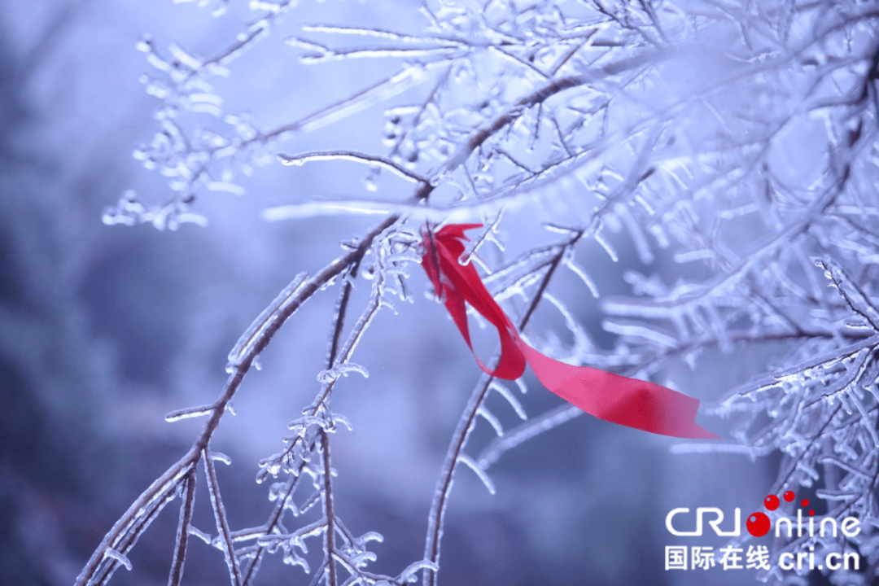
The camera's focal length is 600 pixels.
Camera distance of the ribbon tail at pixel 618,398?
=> 31.4 centimeters
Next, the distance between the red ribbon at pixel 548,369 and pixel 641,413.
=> 5.2 centimeters
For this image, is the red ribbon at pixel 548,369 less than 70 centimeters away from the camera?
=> yes
